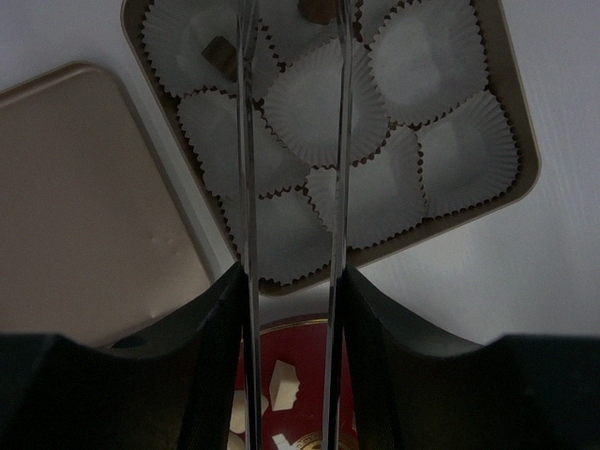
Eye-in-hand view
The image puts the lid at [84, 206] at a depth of 10.3 inches.
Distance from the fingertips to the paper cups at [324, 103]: 5.4 inches.
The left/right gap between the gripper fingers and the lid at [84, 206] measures 5.9 inches to the left.
